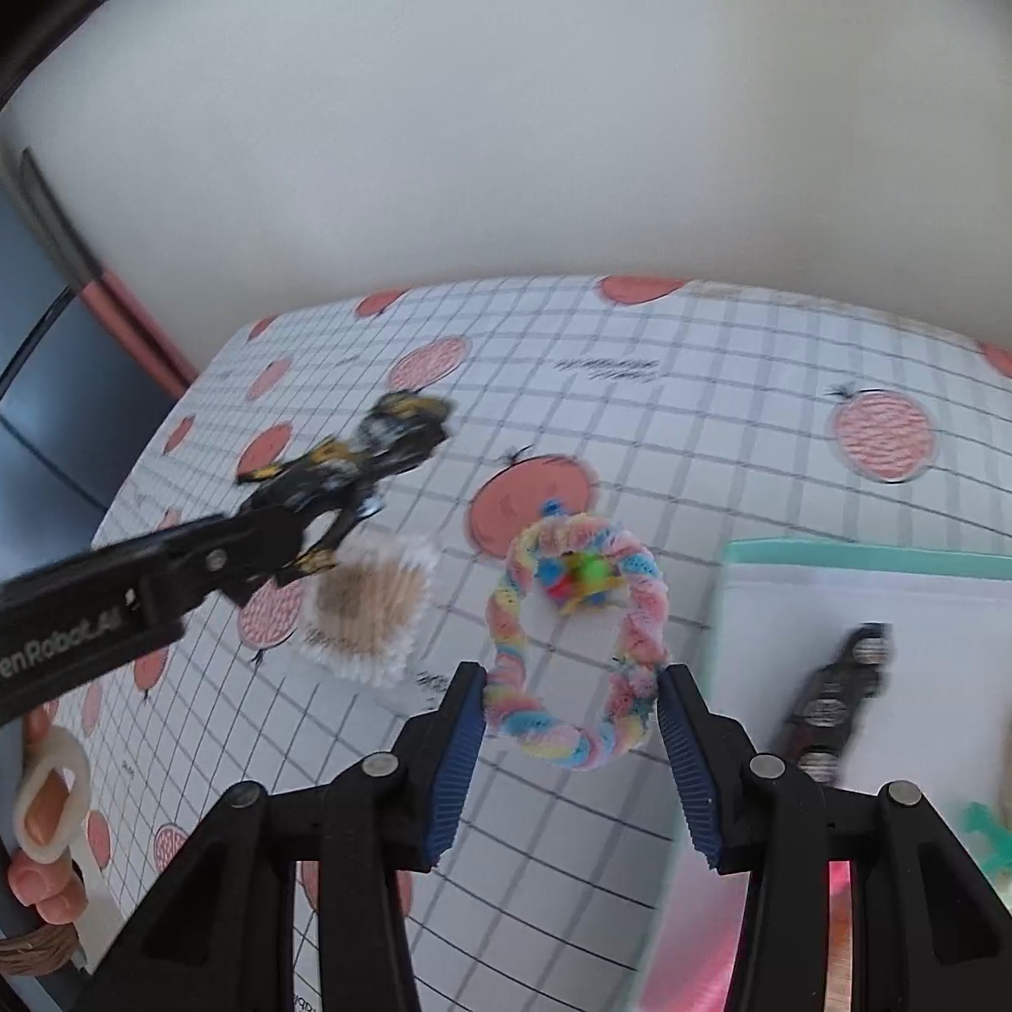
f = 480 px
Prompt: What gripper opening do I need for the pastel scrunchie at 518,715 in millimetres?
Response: roughly 45 mm

